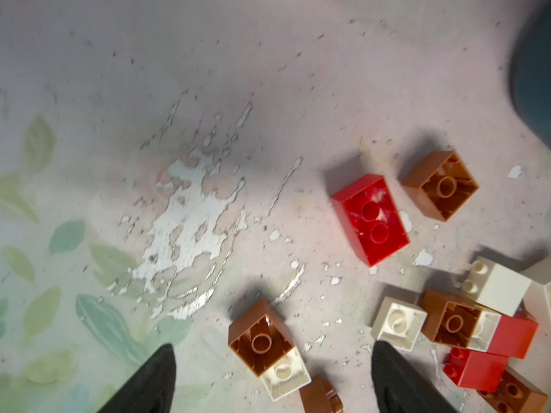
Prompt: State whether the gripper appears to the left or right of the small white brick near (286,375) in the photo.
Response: Left.

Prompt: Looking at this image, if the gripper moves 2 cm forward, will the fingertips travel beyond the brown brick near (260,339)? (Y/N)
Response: N.

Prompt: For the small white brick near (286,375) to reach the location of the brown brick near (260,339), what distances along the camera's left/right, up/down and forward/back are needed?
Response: Left 2.0 cm, up 3.9 cm, back 2.6 cm.

